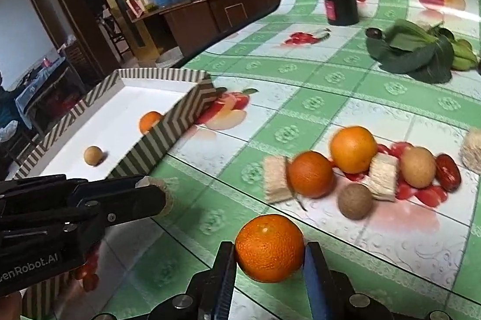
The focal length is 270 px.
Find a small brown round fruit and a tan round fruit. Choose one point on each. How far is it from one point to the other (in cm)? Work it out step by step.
Small brown round fruit: pixel (355, 202), depth ≈ 15.2 cm
Tan round fruit: pixel (418, 166), depth ≈ 15.1 cm
Difference across the image ≈ 5.0 cm
Depth difference = 15.2 - 15.1 = 0.1 cm
Total distance = sqrt(difference across the image^2 + depth difference^2) = sqrt(5.0^2 + 0.1^2) = 5.0 cm
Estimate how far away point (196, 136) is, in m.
0.270
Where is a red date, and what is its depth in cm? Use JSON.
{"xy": [447, 170], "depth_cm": 14.8}
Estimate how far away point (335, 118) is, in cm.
23.2
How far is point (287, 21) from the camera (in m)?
0.451
